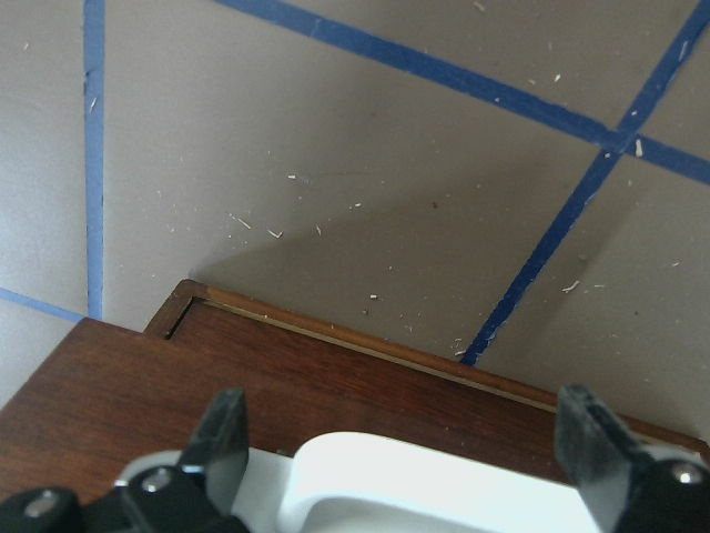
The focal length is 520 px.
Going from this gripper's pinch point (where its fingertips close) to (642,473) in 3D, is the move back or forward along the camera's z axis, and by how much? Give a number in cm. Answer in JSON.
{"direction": "back", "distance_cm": 6.2}

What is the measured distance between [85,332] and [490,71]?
8.07 inches

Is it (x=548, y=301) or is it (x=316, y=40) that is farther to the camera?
(x=548, y=301)

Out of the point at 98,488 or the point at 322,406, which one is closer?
the point at 98,488

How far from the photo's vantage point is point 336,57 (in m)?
0.226

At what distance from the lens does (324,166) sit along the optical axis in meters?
0.258

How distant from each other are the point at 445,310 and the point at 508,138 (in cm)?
10.8

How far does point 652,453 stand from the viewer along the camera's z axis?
105 millimetres

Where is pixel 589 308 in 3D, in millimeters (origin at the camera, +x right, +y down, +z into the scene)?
(123, 23, 282)

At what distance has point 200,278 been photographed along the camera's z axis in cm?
31.6

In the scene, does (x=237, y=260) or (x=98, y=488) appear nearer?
(x=98, y=488)

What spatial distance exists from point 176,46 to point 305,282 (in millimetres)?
140

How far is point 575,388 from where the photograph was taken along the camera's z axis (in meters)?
0.137

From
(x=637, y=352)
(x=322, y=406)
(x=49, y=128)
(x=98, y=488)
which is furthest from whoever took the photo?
(x=637, y=352)

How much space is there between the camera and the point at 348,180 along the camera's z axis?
0.260 m

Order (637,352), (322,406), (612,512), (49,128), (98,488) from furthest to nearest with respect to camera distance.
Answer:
(637,352) → (49,128) → (322,406) → (98,488) → (612,512)

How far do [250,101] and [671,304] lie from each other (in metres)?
0.239

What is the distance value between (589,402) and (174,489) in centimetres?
9.6

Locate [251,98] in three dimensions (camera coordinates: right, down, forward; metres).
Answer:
(-0.053, -0.078, 0.243)

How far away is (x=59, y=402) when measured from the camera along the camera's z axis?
195mm

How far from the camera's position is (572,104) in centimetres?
22.2

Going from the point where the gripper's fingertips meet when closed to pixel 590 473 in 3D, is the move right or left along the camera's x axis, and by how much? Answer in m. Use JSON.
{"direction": "right", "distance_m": 0.041}

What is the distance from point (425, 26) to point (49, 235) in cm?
25.2

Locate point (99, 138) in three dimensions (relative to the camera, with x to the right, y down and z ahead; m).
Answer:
(-0.138, -0.066, 0.269)

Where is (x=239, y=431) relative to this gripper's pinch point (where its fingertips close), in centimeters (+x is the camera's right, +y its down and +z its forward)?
(-4.4, 0.5, -2.3)

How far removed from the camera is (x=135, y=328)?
351 millimetres

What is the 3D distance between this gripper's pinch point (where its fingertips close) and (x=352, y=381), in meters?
0.138
